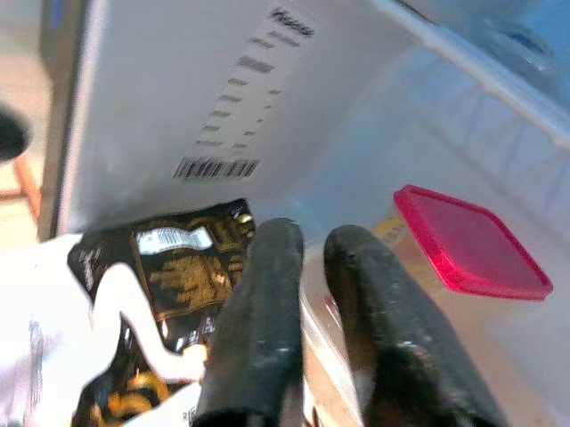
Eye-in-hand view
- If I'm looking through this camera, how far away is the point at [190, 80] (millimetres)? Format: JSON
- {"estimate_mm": 163}
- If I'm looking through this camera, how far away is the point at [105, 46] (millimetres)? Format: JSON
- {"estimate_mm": 134}
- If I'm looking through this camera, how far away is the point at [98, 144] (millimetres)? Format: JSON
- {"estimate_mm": 163}
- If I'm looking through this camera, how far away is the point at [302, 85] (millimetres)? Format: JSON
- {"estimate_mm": 206}
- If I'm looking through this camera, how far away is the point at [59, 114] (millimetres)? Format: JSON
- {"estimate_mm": 153}
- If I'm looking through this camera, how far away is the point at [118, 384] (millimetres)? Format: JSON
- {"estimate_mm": 149}
